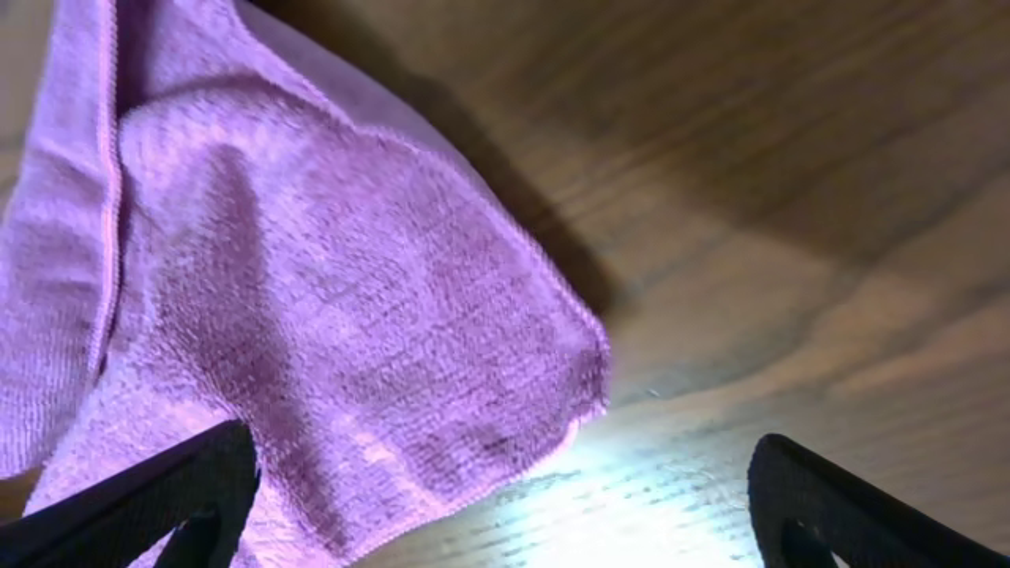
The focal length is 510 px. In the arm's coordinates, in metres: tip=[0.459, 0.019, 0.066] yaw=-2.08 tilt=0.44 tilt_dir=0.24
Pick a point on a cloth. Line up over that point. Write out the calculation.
Cloth: at (275, 270)
Going straight down, the gripper lands at: (567, 373)
Offset right in the image ≈ -0.108 m
Offset up in the image ≈ 0.029 m
Image right, in the arm's axes = (cos(yaw), sin(yaw)) = (cos(-2.08), sin(-2.08)) = (-0.487, -0.873)
Image up, in the arm's axes = (-sin(yaw), cos(yaw)) = (0.873, -0.487)
Move = offset right × image right + offset up × image up = -0.108 × (-0.487, -0.873) + 0.029 × (0.873, -0.487) = (0.078, 0.080) m
Target = tip + move = (0.459, 0.019) + (0.078, 0.080) = (0.537, 0.099) m
Length of the move = √(0.078² + 0.080²) = 0.112 m
Lined up before the move (within 0.02 m)? 0.112 ≥ 0.02, so no
